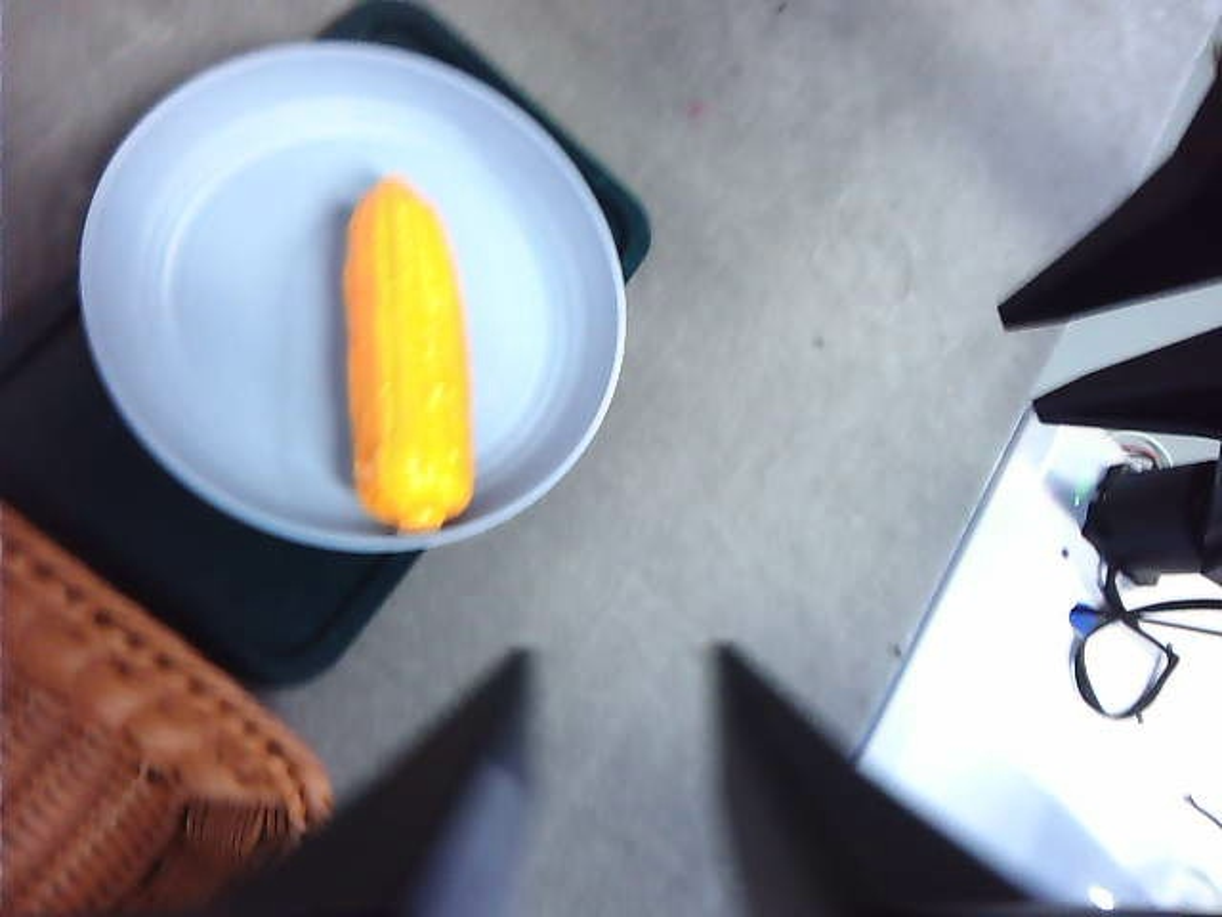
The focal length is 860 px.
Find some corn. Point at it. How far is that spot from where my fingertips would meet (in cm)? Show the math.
Where the fingertips would meet: at (632, 668), depth ≈ 12.3 cm
Corn: at (407, 354), depth ≈ 32.6 cm
Forward = object depth - fingertip depth = 32.6 - 12.3 = 20.3 cm
Right of the fingertips ≈ -8.3 cm
Down from the fingertips ≈ -6.9 cm
Straight-line distance = √(forward² + right² + down²) = √(20.3² + (-8.3)² + (-6.9)²) = 23.0 cm
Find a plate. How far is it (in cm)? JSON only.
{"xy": [209, 268], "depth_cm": 34.1}
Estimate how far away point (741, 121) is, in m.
0.46
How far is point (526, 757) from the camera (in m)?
0.09
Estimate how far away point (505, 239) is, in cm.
38.8
